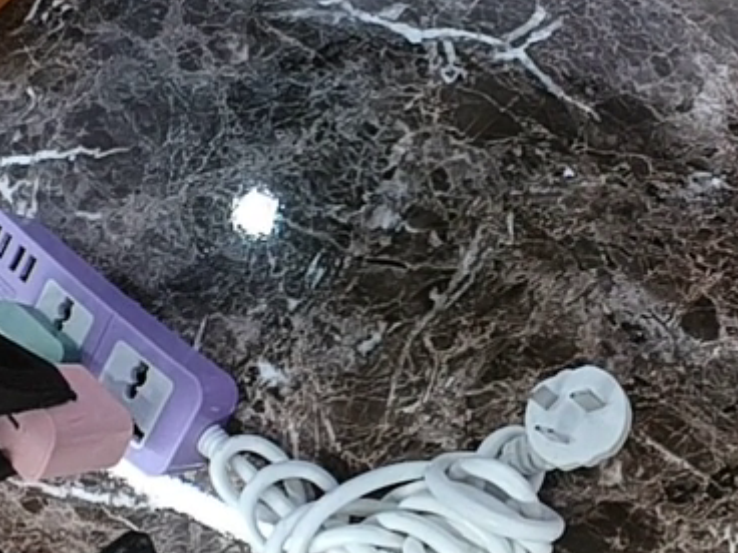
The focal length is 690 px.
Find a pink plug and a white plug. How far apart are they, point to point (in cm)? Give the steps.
Pink plug: at (81, 435), depth ≈ 20.2 cm
White plug: at (580, 409), depth ≈ 21.6 cm
Offset across the image ≈ 16.7 cm
Depth offset = 21.6 - 20.2 = 1.4 cm
Total distance = sqrt(offset across the image^2 + depth offset^2) = sqrt(16.7^2 + 1.4^2) = 16.8 cm
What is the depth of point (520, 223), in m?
0.27
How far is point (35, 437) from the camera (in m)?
0.19
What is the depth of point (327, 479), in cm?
25.5
